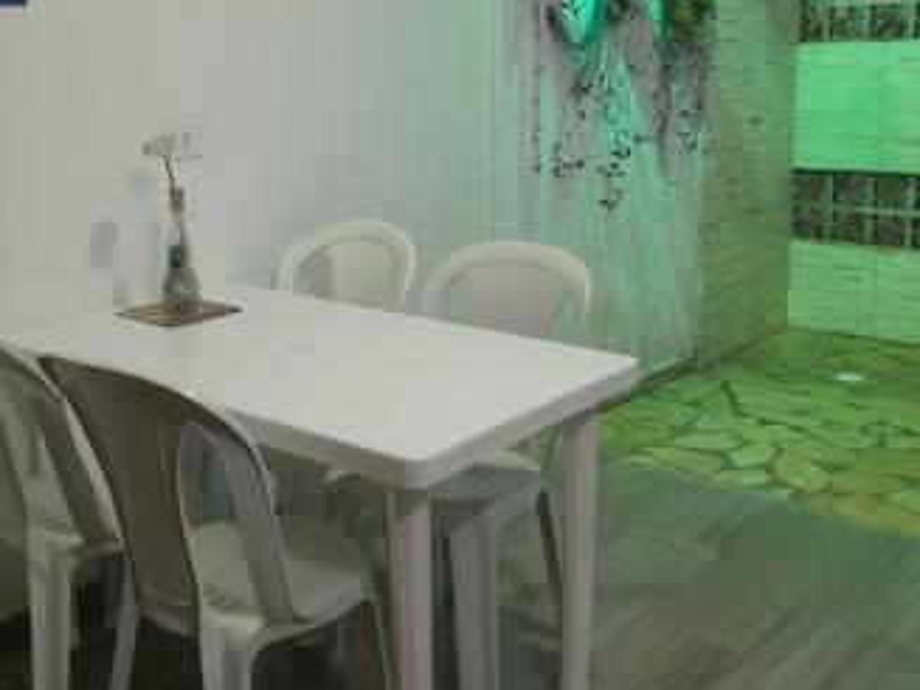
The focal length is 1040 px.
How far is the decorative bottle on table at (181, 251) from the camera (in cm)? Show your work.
Edge pixels: (180, 186), (180, 313)
True size ≈ 29.1 cm
Size in pixels = 313 - 186 = 127 px
Depth = focal length * true size / size in pixels = 1040 * 29.1 / 127 = 238.3 cm
